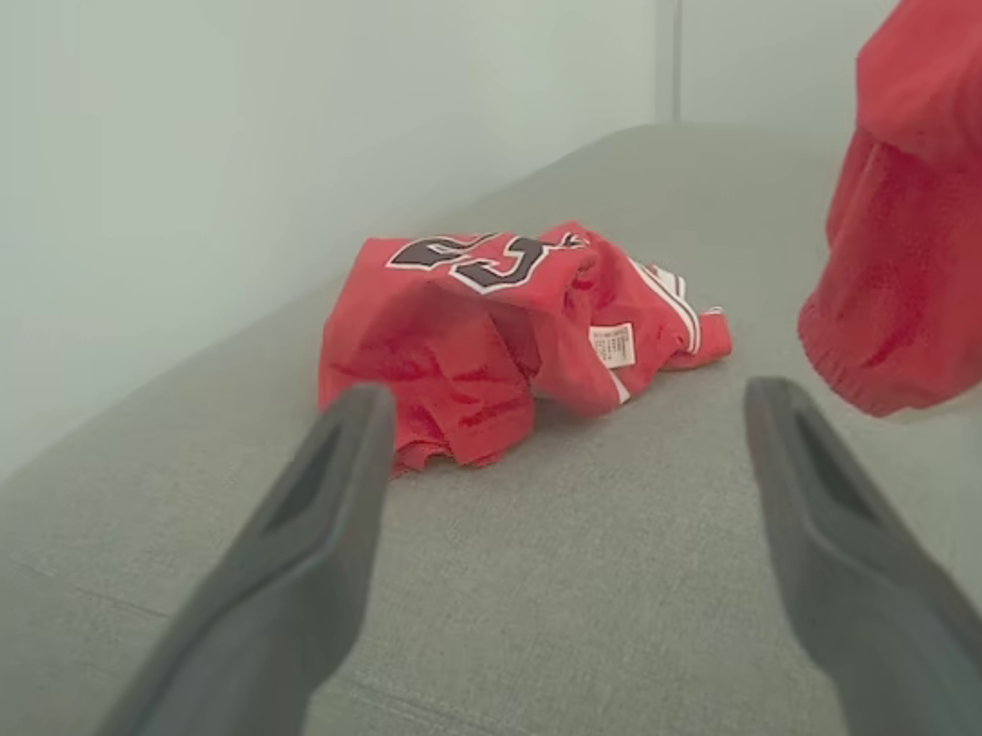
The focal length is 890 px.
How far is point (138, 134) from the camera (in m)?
0.676
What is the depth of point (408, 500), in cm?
42.6
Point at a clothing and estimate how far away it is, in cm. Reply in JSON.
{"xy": [490, 323], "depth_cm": 42.5}
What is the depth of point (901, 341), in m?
0.207
